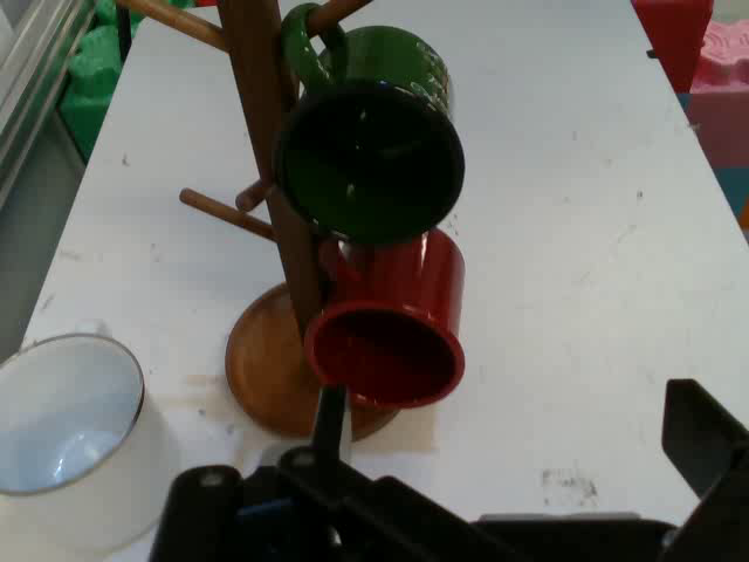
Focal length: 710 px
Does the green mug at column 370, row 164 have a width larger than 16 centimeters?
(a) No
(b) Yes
a

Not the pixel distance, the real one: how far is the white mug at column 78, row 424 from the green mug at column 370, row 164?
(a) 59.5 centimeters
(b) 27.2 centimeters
b

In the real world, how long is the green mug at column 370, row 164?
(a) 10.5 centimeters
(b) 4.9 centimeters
a

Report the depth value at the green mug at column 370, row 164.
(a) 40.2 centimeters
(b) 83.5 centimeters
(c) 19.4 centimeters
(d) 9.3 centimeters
a

